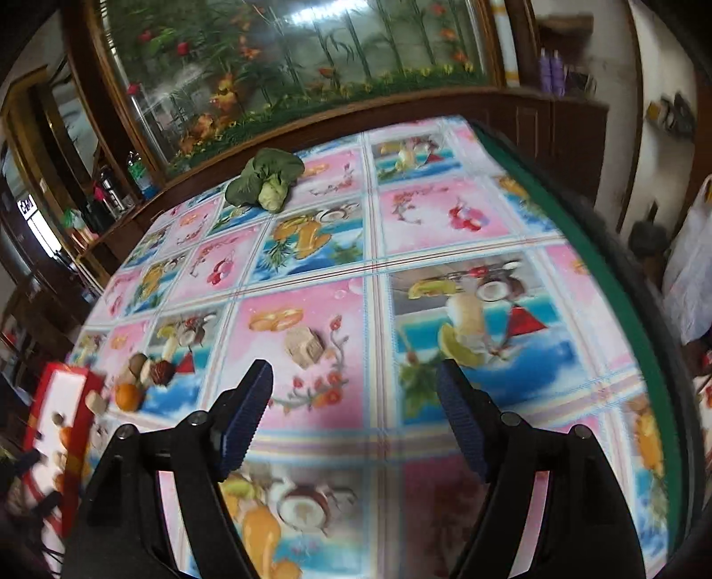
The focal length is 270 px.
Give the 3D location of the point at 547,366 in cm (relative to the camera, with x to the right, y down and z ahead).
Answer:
(12.3, 4.6, 13.7)

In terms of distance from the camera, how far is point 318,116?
1002 mm

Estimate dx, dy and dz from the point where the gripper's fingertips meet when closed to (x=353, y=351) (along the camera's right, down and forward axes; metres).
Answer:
(-0.001, 0.003, 0.059)

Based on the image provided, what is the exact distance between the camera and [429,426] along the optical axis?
0.458ft

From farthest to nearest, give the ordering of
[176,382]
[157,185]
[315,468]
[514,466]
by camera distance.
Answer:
[157,185] > [176,382] > [315,468] > [514,466]

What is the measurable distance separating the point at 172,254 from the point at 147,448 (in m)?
0.451

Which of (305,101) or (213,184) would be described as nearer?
(305,101)

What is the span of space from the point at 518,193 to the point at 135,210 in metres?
1.718

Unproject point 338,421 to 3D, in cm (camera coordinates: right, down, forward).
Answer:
(-0.9, 7.9, 15.7)

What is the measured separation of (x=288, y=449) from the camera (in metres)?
0.151

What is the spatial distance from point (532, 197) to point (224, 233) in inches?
16.72

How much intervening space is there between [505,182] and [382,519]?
0.356 meters

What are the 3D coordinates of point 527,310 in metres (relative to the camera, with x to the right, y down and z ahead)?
(0.125, 0.012, 0.167)

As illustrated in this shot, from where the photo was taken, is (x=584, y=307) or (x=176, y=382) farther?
(x=176, y=382)

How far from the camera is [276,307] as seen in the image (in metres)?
0.238

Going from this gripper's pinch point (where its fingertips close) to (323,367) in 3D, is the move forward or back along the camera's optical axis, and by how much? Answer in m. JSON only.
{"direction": "forward", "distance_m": 0.057}

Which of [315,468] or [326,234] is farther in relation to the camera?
[326,234]

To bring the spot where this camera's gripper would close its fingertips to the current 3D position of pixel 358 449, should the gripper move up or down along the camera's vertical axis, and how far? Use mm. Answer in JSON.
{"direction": "down", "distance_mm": 54}

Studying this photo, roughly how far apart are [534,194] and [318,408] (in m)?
0.310

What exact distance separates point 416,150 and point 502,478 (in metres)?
0.429

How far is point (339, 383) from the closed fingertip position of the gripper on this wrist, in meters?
0.051

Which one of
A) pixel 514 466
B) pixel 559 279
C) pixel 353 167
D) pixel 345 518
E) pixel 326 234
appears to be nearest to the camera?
pixel 514 466

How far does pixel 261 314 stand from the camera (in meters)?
0.238

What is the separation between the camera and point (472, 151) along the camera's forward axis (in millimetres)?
348

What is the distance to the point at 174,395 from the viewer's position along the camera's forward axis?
0.201 m

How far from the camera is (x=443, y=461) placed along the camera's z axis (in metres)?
0.123

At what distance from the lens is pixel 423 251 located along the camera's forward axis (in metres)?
0.236
